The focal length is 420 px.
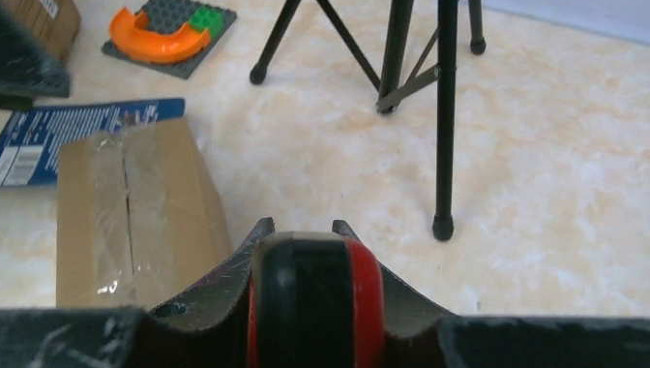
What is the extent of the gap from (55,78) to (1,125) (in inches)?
14.38

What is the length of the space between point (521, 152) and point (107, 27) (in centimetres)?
54.3

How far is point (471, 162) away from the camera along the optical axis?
0.436 metres

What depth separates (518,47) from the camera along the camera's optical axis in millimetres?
522

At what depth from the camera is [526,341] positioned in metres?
0.035

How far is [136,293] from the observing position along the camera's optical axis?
0.248 metres

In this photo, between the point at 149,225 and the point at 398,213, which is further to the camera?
the point at 398,213

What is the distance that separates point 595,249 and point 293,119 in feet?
1.056

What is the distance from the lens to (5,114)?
0.475 m

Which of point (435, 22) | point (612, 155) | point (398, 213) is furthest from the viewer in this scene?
point (435, 22)

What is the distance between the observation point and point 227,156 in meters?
0.442

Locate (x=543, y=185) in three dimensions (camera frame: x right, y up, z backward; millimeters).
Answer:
(218, -1, -420)

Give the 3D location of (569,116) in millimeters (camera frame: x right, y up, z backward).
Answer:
(272, 75, -466)

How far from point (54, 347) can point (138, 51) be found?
533 mm

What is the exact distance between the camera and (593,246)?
386mm

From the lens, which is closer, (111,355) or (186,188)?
(111,355)

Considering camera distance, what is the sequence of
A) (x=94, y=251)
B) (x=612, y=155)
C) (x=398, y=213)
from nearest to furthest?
(x=94, y=251), (x=398, y=213), (x=612, y=155)

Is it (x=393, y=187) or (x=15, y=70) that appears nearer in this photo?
(x=15, y=70)

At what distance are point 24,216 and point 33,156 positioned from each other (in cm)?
6.0

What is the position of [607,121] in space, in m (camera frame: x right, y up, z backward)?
(0.312, 0.069, -0.461)

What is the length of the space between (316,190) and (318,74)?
6.35 inches

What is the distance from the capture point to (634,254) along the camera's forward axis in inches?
15.05

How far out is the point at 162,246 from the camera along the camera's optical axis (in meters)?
0.263
